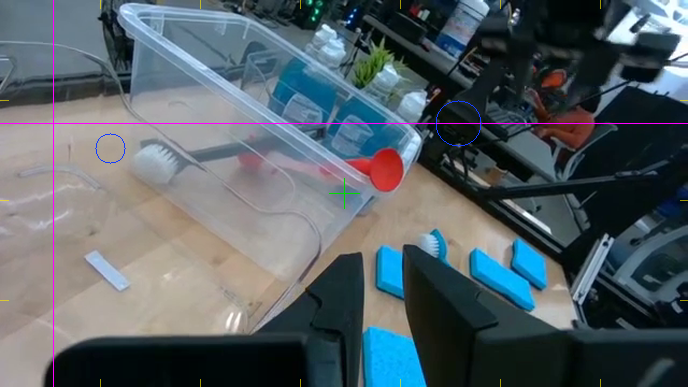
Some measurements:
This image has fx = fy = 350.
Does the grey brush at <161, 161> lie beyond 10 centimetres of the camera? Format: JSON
{"result": true}
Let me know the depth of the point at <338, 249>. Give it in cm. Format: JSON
{"result_cm": 41.0}
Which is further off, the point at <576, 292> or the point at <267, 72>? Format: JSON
{"result": "point at <576, 292>"}
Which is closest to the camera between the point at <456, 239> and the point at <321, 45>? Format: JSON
{"result": "point at <321, 45>"}
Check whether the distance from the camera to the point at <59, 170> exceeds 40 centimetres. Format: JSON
{"result": false}
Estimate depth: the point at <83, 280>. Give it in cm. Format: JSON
{"result_cm": 24.5}
